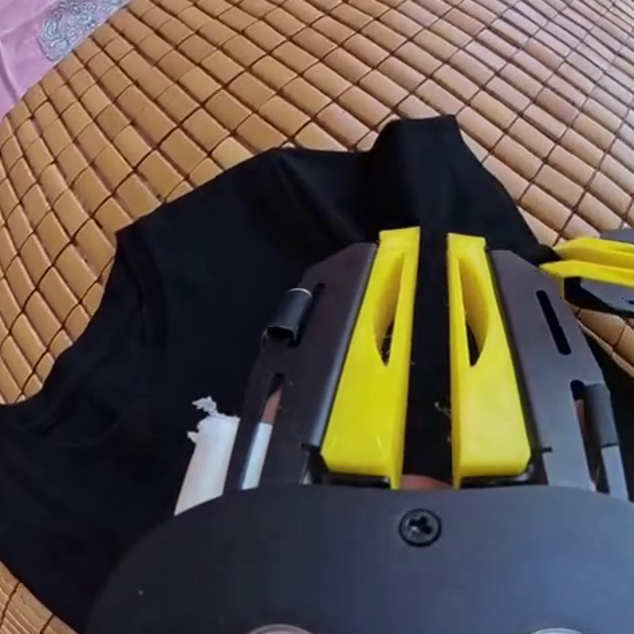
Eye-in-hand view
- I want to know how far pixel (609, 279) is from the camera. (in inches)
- 6.5in
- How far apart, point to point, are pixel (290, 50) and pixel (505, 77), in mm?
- 210mm
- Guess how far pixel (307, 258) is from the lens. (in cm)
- 26.6cm
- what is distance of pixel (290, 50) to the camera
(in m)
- 0.298m
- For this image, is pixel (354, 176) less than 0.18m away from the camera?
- no
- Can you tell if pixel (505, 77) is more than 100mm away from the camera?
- yes
